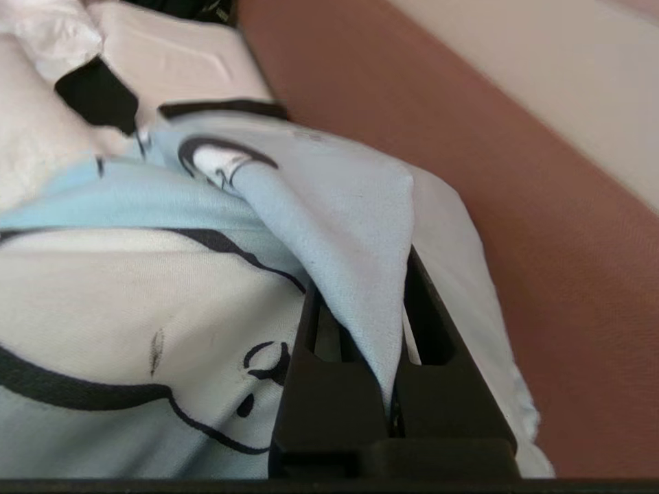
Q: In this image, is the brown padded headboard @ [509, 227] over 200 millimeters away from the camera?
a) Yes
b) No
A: a
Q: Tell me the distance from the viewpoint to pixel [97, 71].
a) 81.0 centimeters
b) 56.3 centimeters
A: a
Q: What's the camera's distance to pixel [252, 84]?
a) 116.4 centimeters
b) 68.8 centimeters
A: a
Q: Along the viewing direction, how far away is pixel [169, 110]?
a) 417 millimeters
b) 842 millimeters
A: b
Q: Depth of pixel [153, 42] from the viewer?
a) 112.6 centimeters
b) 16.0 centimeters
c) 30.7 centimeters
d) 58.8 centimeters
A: a
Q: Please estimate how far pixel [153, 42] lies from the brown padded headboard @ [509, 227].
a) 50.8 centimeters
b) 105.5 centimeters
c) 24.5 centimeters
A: b
